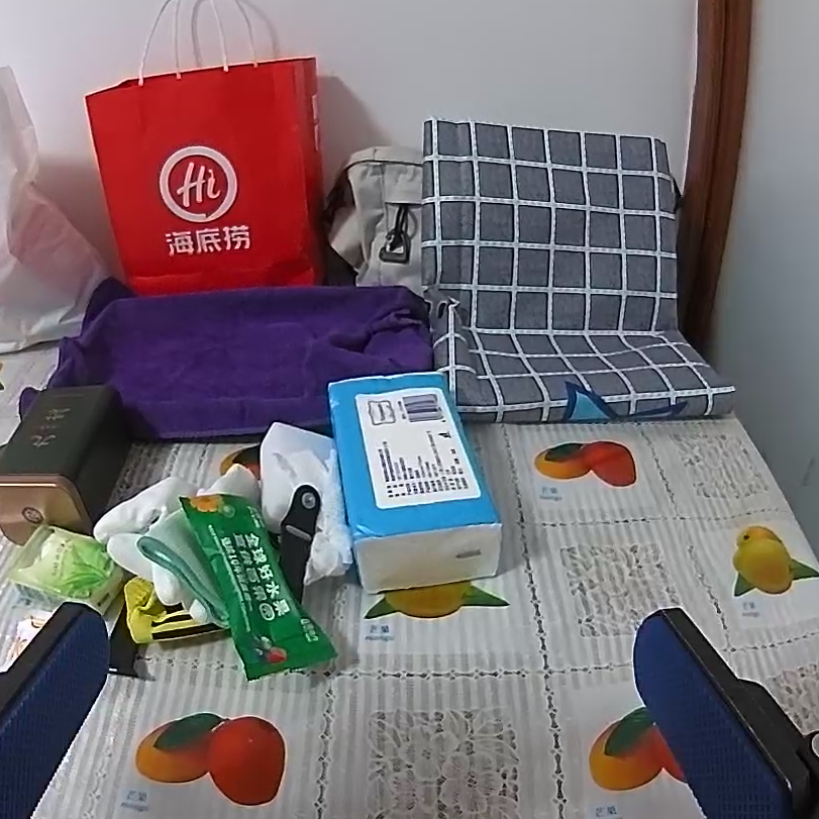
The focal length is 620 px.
**Question:** Sweeping your eyes across the image from left to right, which do you reach first, the green tissue packet near (x=63, y=569) or the blue tissue pack?
**Answer:** The green tissue packet

**Question:** From the camera's own point of view, is the green tissue packet near (x=63, y=569) toward its right or left?
**Answer:** Left

**Question:** Dragging the red paper bag near (x=209, y=180) to the left in the image: toward the centre or away from the centre?
**Answer:** Away from the centre

**Question:** Suppose another picture is butted against this photo's left edge. Is the checked blue cushion near (x=552, y=250) nearer that shared border than the opposite edge?
**Answer:** No

